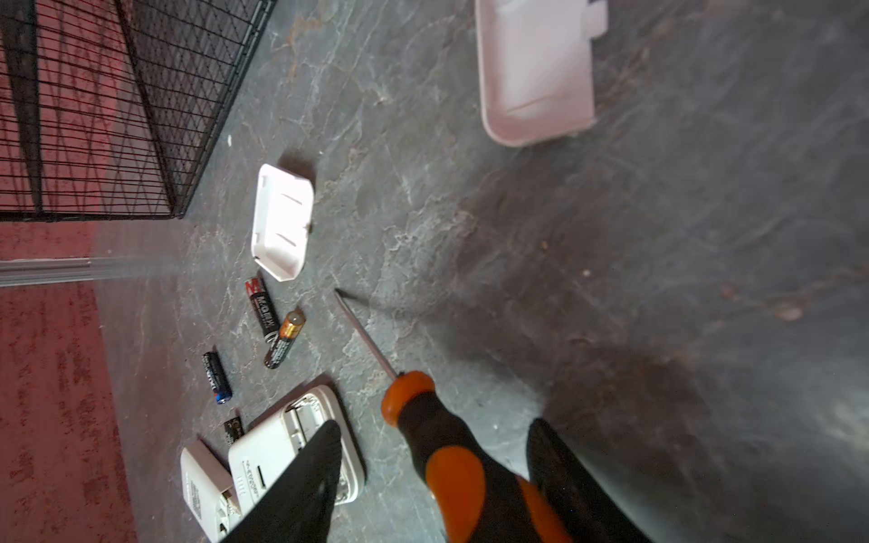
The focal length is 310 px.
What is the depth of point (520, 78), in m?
0.09
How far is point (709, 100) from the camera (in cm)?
7.2
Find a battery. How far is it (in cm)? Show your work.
Position in the image: (215, 374)
Edges: (208, 352), (225, 401)
Size in the image = √((225 - 208)² + (401 - 352)²) = 52 px
Actual size ≈ 4.2 cm
Depth = focal length · actual size / size in the image = 310 · 4.2 / 52 = 25.0 cm
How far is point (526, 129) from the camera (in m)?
0.10
